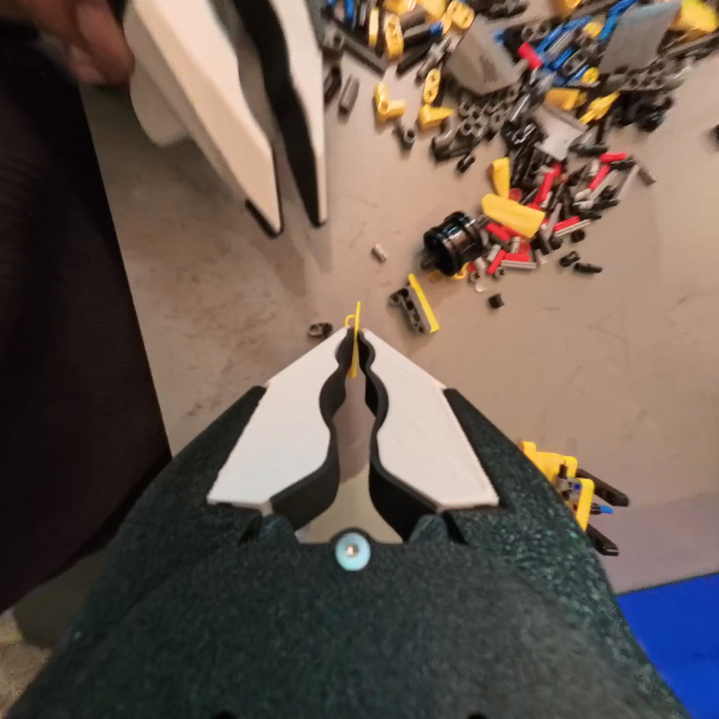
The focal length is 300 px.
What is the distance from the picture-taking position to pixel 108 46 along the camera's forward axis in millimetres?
115

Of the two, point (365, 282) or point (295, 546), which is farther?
point (365, 282)

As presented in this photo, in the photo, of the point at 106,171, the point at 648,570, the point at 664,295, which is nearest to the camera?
the point at 106,171

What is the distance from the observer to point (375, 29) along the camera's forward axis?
0.167 meters

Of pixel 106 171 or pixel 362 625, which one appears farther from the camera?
pixel 106 171

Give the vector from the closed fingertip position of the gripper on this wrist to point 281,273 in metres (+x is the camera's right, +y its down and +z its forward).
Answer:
(-0.049, -0.039, 0.036)

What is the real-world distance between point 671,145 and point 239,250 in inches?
11.12

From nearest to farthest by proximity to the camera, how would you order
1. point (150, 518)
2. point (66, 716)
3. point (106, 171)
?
point (66, 716) < point (150, 518) < point (106, 171)

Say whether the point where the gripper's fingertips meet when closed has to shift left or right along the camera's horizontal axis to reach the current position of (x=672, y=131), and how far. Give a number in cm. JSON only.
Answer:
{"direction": "right", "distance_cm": 19.9}

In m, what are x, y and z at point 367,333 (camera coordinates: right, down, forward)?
(0.004, -0.011, 0.127)

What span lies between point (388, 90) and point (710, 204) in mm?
224

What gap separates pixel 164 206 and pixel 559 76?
0.247m

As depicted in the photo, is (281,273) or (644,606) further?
(644,606)

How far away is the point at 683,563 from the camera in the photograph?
23.2 centimetres

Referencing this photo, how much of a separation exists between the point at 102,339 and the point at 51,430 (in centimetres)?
5.3

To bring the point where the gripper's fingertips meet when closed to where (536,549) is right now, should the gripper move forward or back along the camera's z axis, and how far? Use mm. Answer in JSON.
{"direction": "back", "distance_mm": 97}

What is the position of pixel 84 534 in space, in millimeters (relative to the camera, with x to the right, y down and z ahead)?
(-176, 112, 193)

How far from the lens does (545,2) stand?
0.582ft

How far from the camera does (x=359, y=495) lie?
209 millimetres

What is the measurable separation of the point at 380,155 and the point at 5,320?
0.210m

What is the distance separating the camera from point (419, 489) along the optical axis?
6.6 centimetres

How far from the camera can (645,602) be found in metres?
0.220

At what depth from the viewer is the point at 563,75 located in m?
0.178

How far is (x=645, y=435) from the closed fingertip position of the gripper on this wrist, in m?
0.227

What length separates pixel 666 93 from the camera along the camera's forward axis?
0.187m

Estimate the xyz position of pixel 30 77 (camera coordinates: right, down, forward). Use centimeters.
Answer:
(-17.1, -14.7, 15.7)

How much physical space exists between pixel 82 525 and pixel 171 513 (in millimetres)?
198
